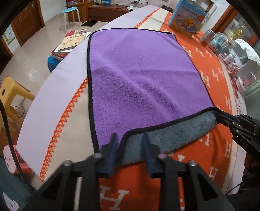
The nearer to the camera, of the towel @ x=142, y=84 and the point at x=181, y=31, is the towel @ x=142, y=84.
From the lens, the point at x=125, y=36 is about 22.9 centimetres away.
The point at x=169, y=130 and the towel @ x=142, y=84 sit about 8.9 centimetres from each other.
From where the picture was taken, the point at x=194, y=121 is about 16.1 centimetres away.
